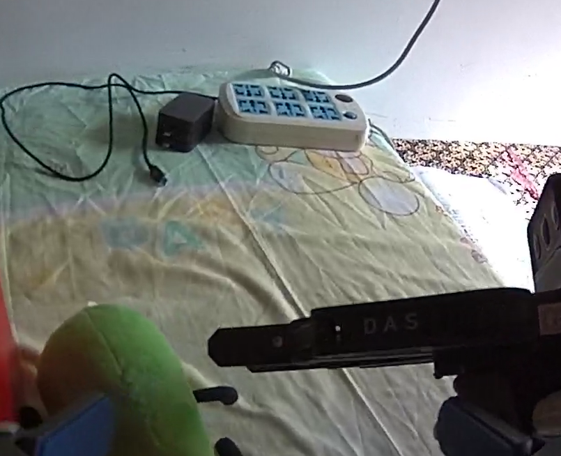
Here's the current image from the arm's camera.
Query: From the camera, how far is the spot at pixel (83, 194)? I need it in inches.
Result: It's roughly 17.4 inches from the lens.
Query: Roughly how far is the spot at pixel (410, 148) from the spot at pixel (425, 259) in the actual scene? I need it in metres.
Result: Somewhere around 0.480 metres.
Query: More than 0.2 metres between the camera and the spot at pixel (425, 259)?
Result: Yes.
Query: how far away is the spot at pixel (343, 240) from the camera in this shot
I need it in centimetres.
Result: 46.3 centimetres or so.
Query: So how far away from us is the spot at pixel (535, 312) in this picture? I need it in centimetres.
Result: The spot at pixel (535, 312) sits about 17.6 centimetres away.
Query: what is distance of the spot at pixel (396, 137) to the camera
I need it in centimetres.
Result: Estimated at 91.8 centimetres.
